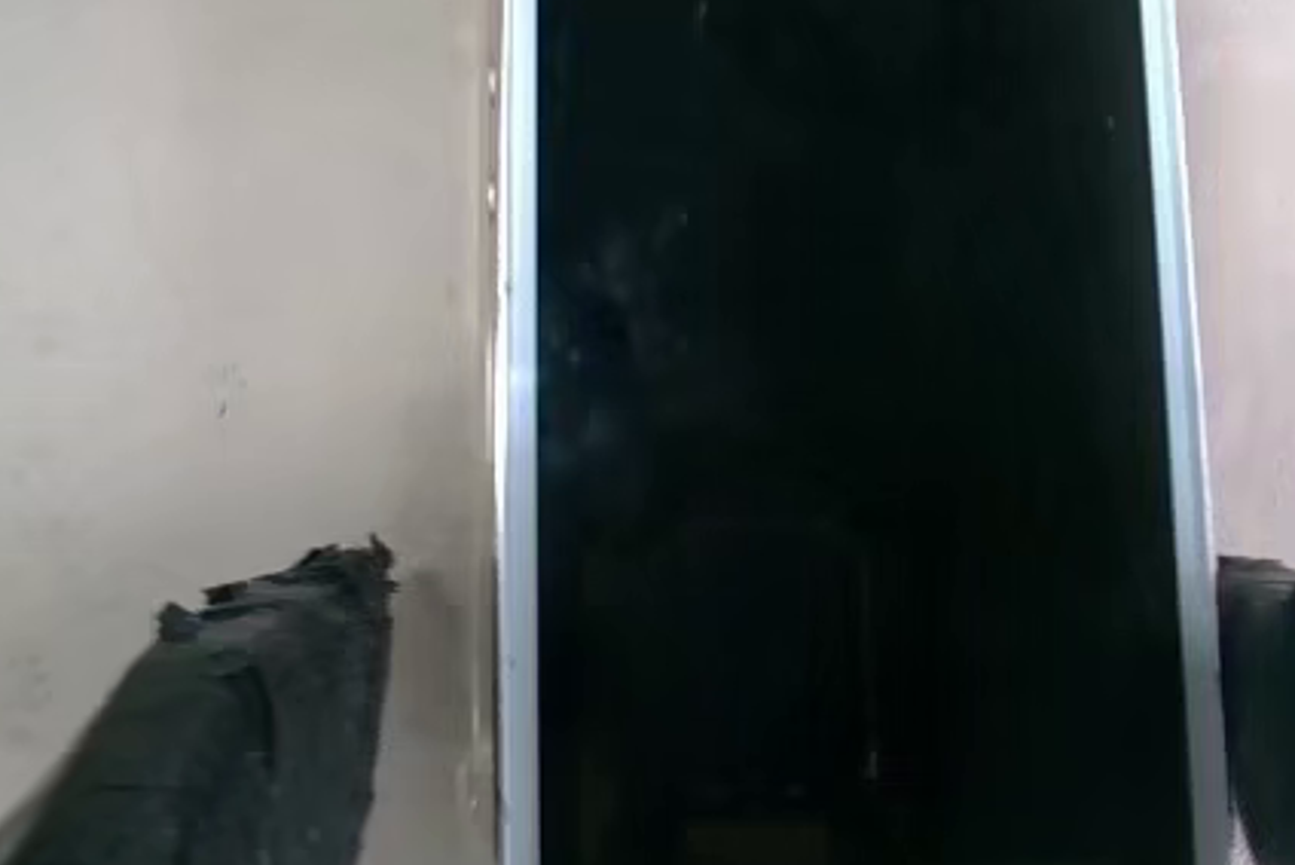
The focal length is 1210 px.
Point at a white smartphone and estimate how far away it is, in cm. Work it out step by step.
Pixel: (865, 805)
Edge pixels: (498, 503), (1203, 482)
Span in the image = √((1203 - 498)² + (503 - 482)²) = 705 px
True span ≈ 5.3 cm
Distance from the camera = focal length · true span / span in the image = 1210 · 5.3 / 705 = 9.1 cm
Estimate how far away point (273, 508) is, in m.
0.10
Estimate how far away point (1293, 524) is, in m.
0.10
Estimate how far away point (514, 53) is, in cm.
9.4
